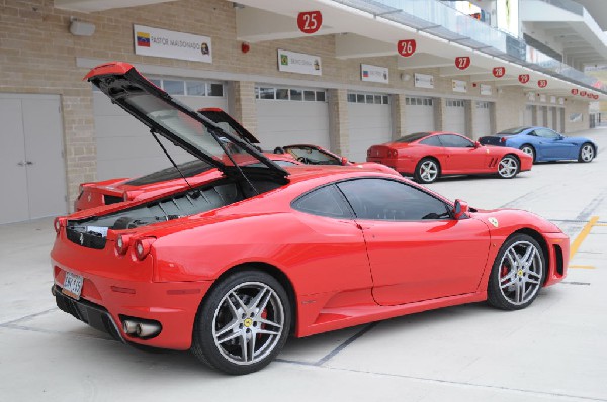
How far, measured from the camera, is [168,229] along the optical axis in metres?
3.96

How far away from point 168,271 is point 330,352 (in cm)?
129

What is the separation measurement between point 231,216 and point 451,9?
58.8 feet

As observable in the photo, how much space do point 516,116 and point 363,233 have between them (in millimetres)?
40223

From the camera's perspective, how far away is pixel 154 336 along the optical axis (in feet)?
12.5

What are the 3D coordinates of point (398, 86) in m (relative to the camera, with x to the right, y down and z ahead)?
(3.58, -4.35, 25.55)

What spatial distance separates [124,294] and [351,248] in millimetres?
1479

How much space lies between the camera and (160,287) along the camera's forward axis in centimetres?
375

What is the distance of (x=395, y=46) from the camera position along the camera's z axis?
66.6 ft

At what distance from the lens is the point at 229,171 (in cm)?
508

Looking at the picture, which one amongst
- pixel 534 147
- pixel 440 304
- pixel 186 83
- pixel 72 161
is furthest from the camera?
pixel 534 147

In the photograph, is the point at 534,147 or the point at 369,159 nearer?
the point at 369,159

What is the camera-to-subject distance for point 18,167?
11711mm

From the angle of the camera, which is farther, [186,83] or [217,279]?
[186,83]

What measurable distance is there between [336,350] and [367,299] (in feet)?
1.32

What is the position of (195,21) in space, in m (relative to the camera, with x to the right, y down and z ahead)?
(-2.42, -4.04, 15.16)

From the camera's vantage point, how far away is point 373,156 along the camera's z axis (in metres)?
17.8

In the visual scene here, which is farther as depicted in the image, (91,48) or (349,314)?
(91,48)

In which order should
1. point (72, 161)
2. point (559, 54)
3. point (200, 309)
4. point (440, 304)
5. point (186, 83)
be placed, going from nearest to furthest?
point (200, 309), point (440, 304), point (72, 161), point (186, 83), point (559, 54)

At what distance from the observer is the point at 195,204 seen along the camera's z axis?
516cm

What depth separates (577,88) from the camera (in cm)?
4931

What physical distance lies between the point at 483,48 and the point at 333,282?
2191cm

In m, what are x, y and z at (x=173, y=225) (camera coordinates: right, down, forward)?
(-0.78, 0.15, 4.07)
